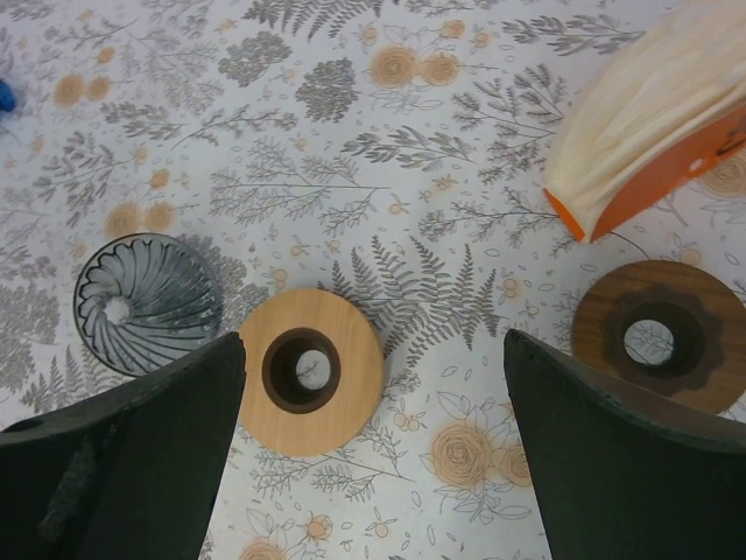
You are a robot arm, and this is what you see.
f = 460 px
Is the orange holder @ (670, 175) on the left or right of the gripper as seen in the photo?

right

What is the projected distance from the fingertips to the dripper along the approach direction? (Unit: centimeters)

about 16.9 cm

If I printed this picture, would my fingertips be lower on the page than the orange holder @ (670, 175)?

yes

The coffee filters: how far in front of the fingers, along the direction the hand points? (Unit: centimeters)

about 15.0 cm

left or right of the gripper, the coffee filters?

right

